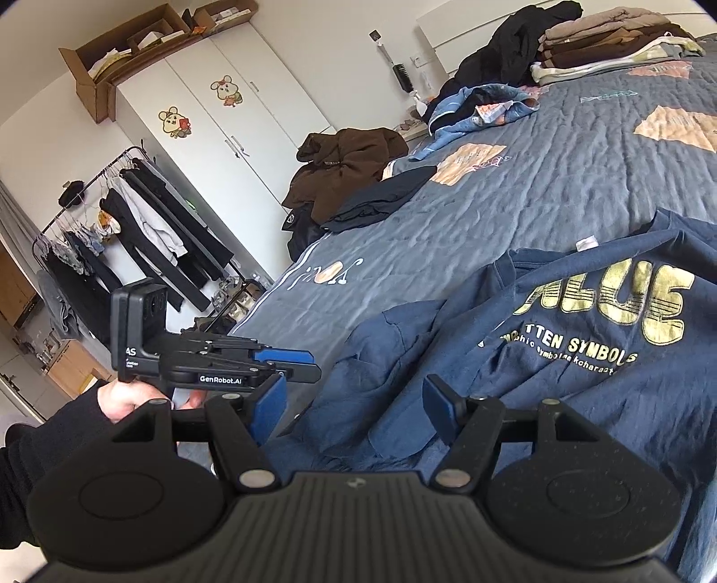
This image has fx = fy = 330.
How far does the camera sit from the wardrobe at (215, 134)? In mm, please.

1823 millimetres

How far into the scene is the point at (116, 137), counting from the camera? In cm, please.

177 centimetres

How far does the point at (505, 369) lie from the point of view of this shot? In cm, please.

27 centimetres

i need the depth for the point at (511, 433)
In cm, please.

8 centimetres

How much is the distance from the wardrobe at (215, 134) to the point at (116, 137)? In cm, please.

87 centimetres

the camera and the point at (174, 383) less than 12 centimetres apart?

no

